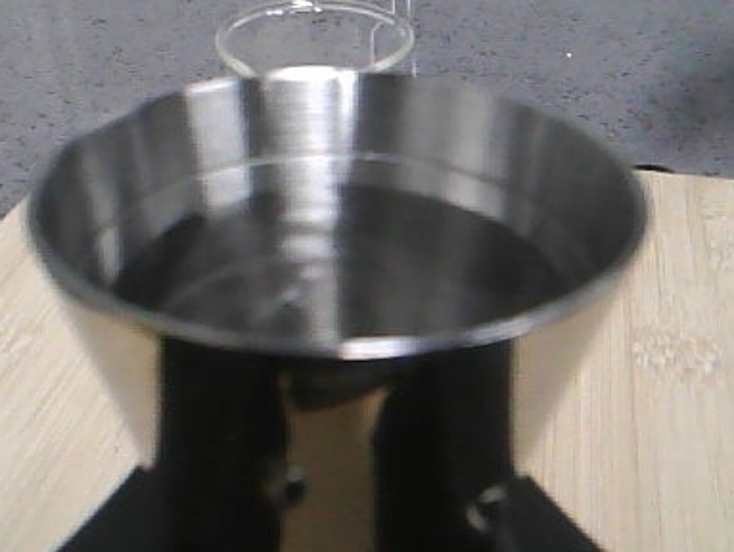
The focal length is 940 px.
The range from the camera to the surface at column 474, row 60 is 411 millimetres.
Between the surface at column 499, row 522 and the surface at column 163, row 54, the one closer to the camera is the surface at column 499, row 522.
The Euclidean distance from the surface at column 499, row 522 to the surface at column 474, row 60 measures 347 millimetres.
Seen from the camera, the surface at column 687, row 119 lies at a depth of 367 millimetres.
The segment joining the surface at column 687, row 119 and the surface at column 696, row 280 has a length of 129 millimetres.
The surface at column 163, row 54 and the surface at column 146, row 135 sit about 335 millimetres from each other.
